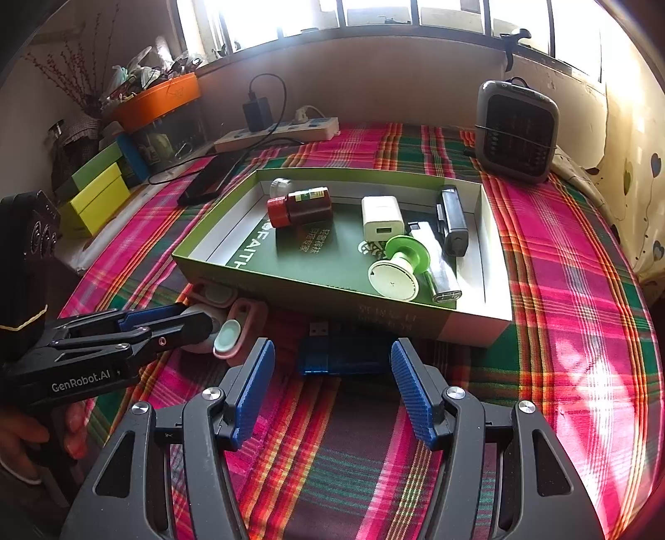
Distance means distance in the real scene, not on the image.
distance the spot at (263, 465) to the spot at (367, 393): 7.4 cm
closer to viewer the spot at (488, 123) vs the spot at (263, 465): the spot at (263, 465)
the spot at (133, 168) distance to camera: 44.0 cm
